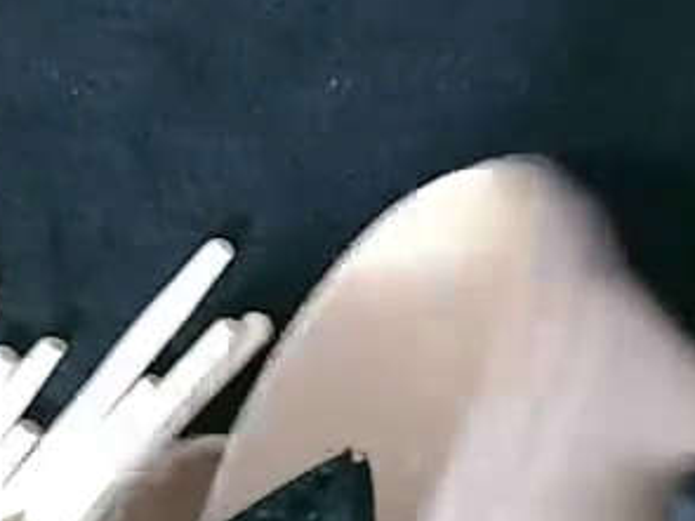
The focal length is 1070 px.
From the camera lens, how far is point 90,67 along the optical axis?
6.38 inches

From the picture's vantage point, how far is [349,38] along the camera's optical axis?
0.155 m

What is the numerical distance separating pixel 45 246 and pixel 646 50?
9.8 cm

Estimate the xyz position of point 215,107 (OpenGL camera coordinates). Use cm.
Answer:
(-1.9, 2.2, -16.2)

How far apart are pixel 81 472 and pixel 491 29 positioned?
107 mm

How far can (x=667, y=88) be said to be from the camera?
0.153 meters

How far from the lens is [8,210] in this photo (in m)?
0.174

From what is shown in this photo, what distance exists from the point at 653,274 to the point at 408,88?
0.159 ft

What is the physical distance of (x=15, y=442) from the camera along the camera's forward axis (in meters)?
0.194

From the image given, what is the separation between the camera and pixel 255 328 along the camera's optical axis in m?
0.178

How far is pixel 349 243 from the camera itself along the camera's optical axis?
0.170m

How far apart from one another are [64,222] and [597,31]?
0.087 meters

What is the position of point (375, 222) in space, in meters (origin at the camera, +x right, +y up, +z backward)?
(0.004, 0.006, -0.168)

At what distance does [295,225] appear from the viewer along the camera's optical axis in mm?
169

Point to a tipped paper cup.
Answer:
(526, 335)
